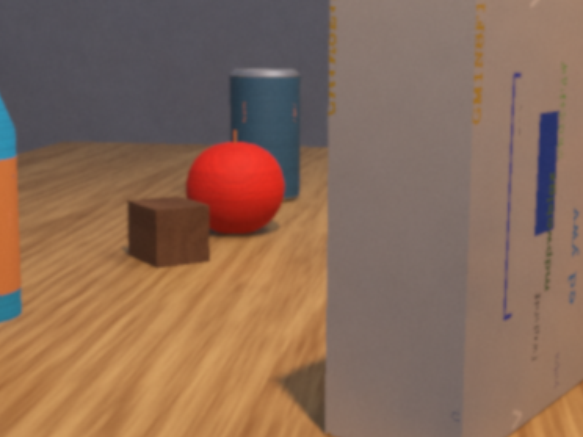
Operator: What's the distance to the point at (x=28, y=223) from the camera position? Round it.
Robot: Estimated at 0.84 m.
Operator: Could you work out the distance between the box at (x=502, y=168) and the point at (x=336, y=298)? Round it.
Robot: About 0.08 m apart.
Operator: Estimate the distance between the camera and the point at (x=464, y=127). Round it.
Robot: The depth is 0.35 m.
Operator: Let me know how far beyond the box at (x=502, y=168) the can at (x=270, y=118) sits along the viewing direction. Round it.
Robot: 0.56 m.
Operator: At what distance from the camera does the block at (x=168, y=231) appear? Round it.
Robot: 0.68 m from the camera.
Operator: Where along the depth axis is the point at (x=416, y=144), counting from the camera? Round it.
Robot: Roughly 0.36 m from the viewpoint.
